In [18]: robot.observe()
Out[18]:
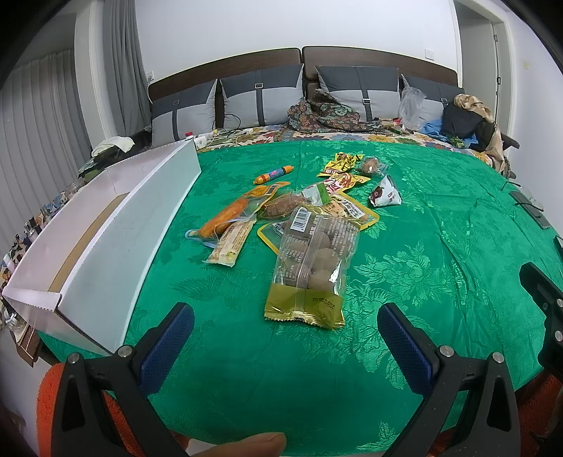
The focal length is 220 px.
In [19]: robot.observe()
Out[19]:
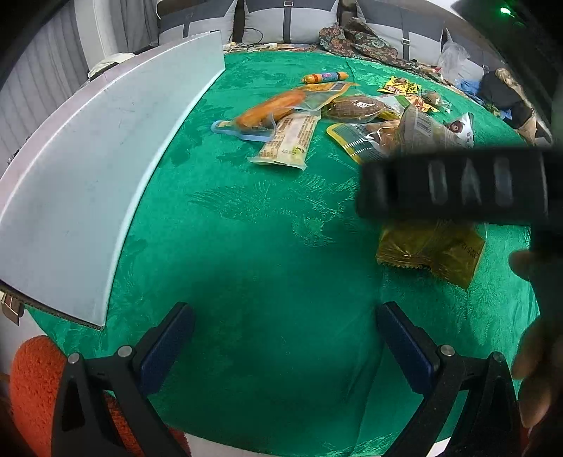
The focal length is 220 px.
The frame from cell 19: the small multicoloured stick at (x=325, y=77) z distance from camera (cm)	26.9
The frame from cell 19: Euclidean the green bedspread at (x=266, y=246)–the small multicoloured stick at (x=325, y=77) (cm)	30.9
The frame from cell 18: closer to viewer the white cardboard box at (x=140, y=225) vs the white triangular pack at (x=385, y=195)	white cardboard box
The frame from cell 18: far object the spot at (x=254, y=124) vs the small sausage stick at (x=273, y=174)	spot at (x=254, y=124)
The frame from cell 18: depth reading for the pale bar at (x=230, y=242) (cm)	26.5
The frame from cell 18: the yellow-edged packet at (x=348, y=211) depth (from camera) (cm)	28.4
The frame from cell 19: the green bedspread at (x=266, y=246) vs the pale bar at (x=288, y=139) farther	pale bar
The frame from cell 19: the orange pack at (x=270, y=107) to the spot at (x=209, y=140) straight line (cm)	6.8
